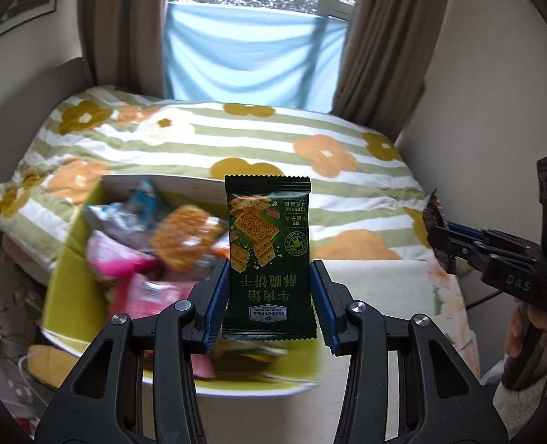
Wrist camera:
Prompt: depth from camera for the dark green cracker packet at (x=268, y=255)
Report lengths in centimeters.
Response: 12.1

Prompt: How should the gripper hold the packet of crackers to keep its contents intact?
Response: Grip it gently, without crushing it.

Prompt: what is distance of the spot at pixel (x=364, y=132) to the camera
Report lengths in centimeters.
Response: 114.8

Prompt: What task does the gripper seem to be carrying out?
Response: It seems to be moving a packaged snack into or out of an open box of other packages.

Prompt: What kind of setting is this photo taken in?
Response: It is a room with a bed covered in floral, striped bedding near a curtained window.

Prompt: Measure how far the spot at pixel (x=244, y=100) and the dark green cracker packet at (x=268, y=255) are from each other. Report lengths in centimeters.
Response: 135.3

